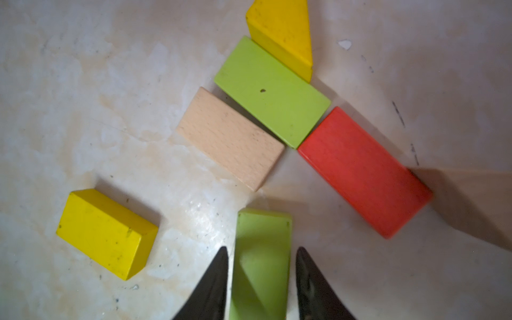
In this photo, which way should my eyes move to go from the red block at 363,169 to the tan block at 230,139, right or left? left
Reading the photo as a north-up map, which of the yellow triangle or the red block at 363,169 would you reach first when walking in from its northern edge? the yellow triangle
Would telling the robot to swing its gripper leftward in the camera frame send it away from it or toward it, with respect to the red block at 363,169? away from it
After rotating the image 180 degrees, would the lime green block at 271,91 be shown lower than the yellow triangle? no
